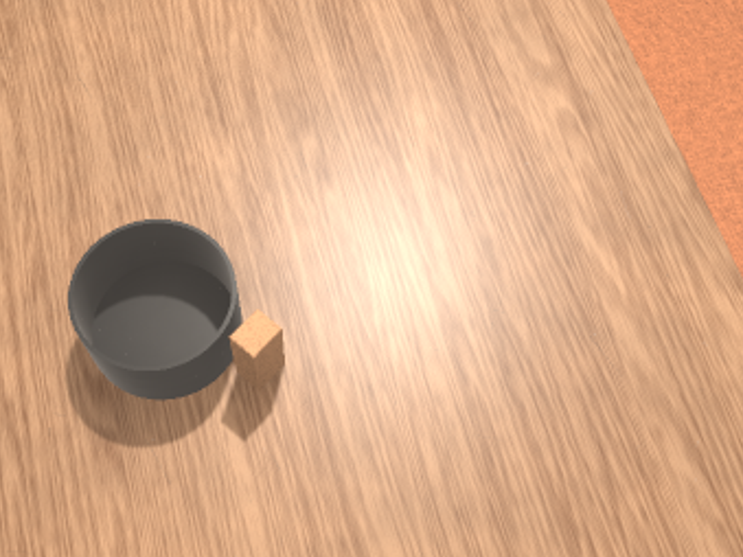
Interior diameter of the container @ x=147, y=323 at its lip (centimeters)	10
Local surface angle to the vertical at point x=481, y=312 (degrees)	90
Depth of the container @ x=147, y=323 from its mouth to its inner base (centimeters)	5
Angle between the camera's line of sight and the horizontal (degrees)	62
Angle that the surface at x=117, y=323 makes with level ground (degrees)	0
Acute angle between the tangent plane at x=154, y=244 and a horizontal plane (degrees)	90
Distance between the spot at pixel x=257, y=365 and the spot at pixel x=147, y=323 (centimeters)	10
